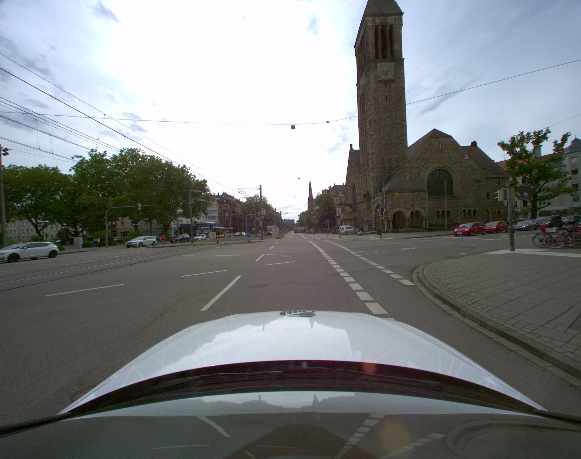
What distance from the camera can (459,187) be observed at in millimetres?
43023

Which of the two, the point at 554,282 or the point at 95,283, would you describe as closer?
the point at 554,282

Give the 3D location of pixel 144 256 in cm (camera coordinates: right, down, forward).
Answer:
(-964, 182, 1398)

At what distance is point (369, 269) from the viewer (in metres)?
7.52

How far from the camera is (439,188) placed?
43.6 m

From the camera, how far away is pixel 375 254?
1134 cm

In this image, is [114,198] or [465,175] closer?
[465,175]

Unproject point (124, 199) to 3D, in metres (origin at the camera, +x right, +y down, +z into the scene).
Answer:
(-34.58, -5.73, 44.31)

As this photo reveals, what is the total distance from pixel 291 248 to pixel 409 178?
3512cm

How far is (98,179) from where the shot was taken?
49.2 meters

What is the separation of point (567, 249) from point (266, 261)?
42.8 feet

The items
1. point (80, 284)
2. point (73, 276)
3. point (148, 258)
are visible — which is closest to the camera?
point (80, 284)

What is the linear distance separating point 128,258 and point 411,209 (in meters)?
37.3

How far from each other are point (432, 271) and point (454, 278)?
2.73ft

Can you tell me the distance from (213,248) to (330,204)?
5285 cm

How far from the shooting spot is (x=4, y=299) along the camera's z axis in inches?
201

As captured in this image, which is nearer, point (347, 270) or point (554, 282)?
point (554, 282)

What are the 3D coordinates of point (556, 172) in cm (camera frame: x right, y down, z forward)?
(6192, -1290, 5136)

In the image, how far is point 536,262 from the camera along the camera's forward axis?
7.09 metres

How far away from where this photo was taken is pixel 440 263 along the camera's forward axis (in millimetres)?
7859

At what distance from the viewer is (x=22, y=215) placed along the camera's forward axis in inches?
2255

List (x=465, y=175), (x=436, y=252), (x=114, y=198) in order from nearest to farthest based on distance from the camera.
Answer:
(x=436, y=252)
(x=465, y=175)
(x=114, y=198)

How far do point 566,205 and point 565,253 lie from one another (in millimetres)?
83580
